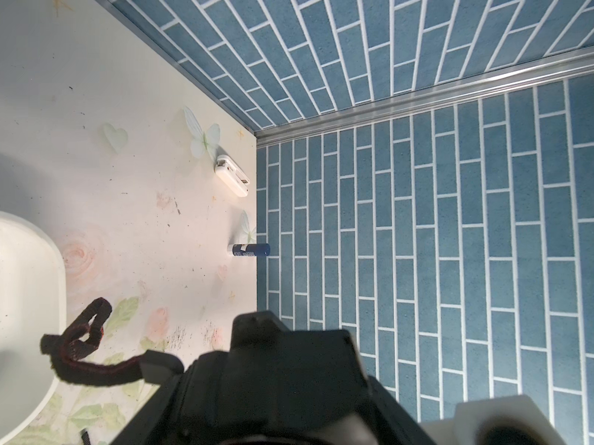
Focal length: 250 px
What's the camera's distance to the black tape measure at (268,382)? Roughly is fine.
About 7 cm.
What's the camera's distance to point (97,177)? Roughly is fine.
About 29 cm.
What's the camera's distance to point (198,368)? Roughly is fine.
About 8 cm.
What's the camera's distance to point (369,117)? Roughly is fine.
About 64 cm.
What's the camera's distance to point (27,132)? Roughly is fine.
About 23 cm.
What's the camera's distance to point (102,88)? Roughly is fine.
About 30 cm.
